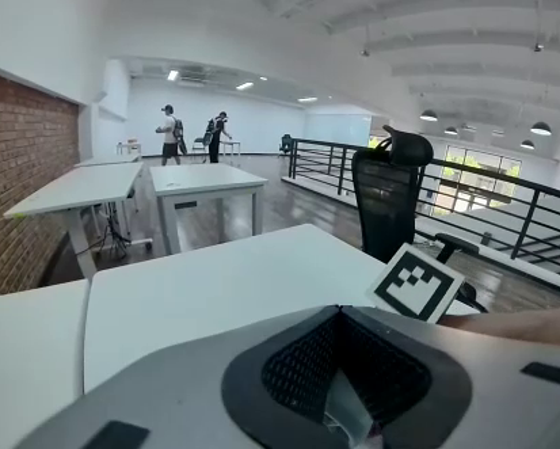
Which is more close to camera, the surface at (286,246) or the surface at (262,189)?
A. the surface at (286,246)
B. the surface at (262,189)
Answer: A
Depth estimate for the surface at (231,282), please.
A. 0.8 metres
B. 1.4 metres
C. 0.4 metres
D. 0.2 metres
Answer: C
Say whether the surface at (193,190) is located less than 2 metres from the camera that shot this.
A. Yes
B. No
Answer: A
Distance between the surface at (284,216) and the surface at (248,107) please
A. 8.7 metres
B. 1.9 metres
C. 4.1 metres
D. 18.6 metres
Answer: C
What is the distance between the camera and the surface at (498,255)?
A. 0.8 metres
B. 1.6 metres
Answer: B
